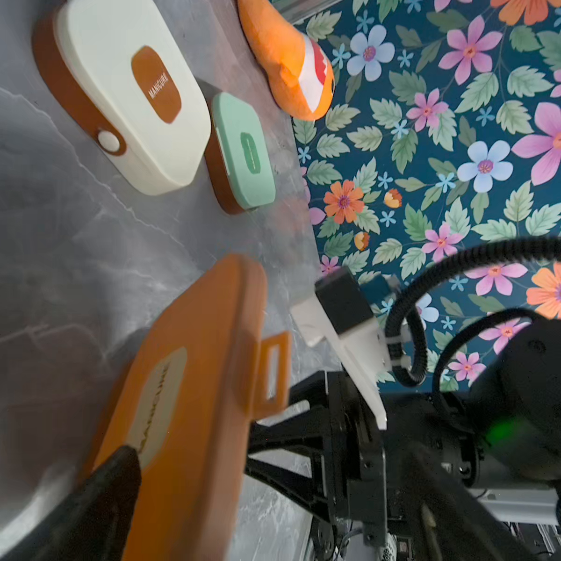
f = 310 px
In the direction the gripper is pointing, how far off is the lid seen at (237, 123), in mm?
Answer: 298 millimeters
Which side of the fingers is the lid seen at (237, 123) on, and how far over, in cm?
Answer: left: 4.1 centimeters
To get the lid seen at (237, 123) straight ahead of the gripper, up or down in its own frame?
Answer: up
